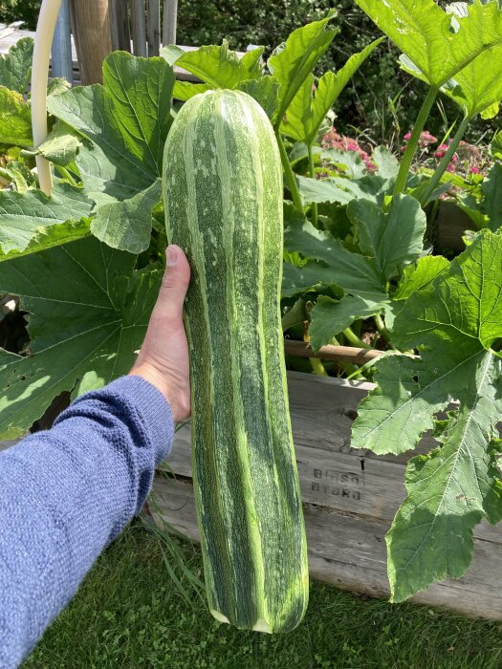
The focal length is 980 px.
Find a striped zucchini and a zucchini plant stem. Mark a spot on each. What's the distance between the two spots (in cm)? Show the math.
Striped zucchini: pixel (236, 358), depth ≈ 88.4 cm
Zucchini plant stem: pixel (414, 140), depth ≈ 107.6 cm
Difference in the image plane ≈ 30.3 cm
Depth difference = 107.6 - 88.4 = 19.2 cm
Total distance = √(difference in the image plane² + depth difference²) = √(30.3² + 19.2²) = 35.9 cm
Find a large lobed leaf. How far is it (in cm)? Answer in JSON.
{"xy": [120, 143], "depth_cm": 105.1}
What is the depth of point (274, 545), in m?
0.87
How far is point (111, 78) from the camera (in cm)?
102.4
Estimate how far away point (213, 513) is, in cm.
88.5
